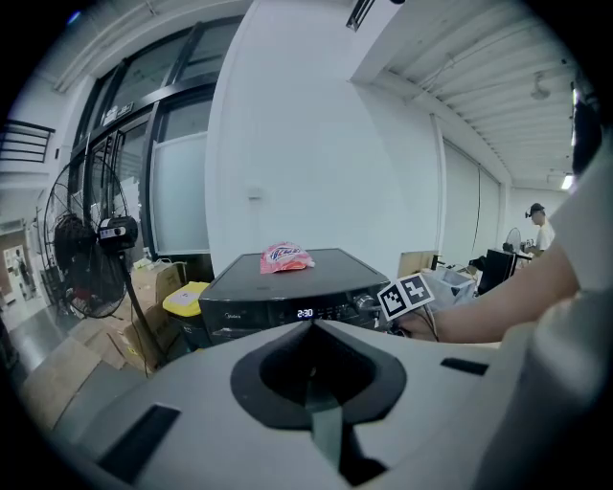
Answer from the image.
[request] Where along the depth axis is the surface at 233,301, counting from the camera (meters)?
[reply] It's roughly 0.341 m from the lens.
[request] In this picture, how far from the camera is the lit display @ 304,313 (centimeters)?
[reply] It's about 37.0 cm away.
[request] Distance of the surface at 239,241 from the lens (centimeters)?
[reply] Around 101.7 cm.
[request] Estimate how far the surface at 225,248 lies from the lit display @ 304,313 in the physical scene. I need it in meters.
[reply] Best guess: 0.892 m.
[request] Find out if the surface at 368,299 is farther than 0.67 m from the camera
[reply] no
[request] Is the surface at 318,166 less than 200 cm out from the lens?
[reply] yes
